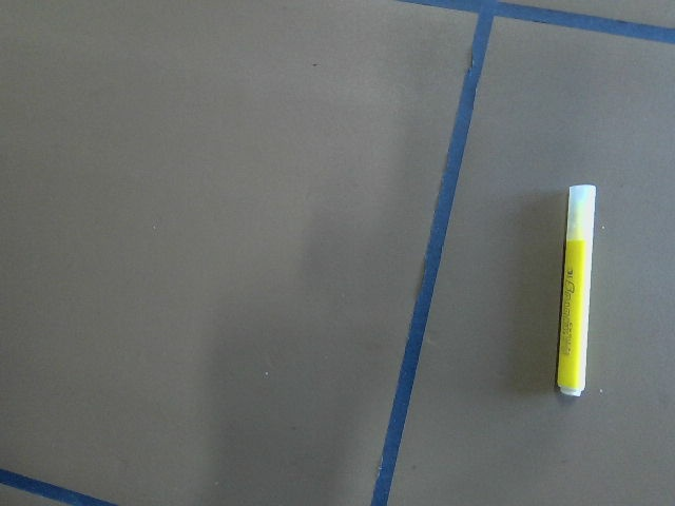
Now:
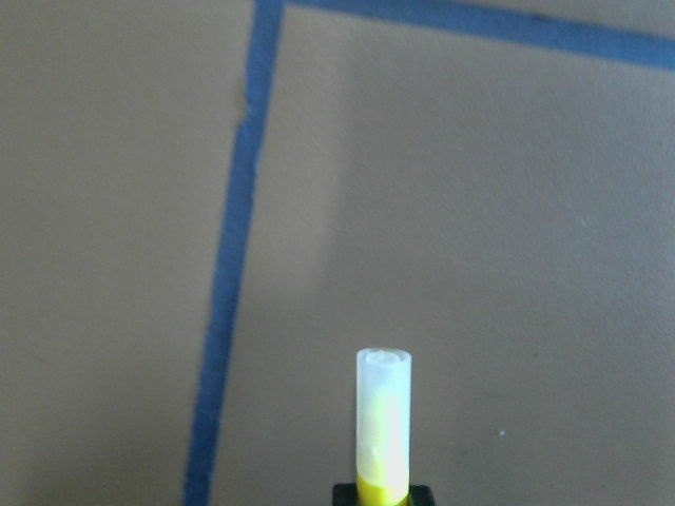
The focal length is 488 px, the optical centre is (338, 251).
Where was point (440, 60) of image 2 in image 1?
[569, 40]
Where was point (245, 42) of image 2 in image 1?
[470, 30]
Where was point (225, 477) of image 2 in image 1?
[448, 251]
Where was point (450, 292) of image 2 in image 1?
[574, 155]
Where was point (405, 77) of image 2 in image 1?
[551, 48]
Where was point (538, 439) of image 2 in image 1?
[622, 234]
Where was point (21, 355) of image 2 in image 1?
[342, 184]
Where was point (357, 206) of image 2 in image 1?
[525, 110]
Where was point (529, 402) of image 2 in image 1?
[618, 213]
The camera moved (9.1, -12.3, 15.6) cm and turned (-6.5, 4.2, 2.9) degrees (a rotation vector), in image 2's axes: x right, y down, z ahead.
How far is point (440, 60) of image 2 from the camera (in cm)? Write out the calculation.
Same point in image 1: (569, 40)
Lens distortion: small
Without the rotation = (569, 40) rotated by (6.5, -4.2, -2.9) degrees = (526, -32)
Parallax in y = -32 - 60 = -92 px
Pixels from centre = -32 - 251 = -283 px
Depth = (focal length * move down - pixels from centre * move ahead) / parallax = (488 * (-12.3) - (-283) * 15.6) / (-92) = (-6002.4 - (-4414.8)) / (-92) = -1587.6 / (-92) = 17.3 cm
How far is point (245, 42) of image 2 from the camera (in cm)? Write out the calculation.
Same point in image 1: (470, 30)
Lens distortion: small
Without the rotation = (470, 30) rotated by (6.5, -4.2, -2.9) degrees = (426, -42)
Parallax in x = 426 - 245 = 181 px
Pixels from centre = 426 - 338 = 88 px
Depth = (focal length * move right - pixels from centre * move ahead) / parallax = (488 * 9.1 - 88 * 15.6) / 181 = (4440.8 - 1372.8) / 181 = 3068 / 181 = 17.0 cm
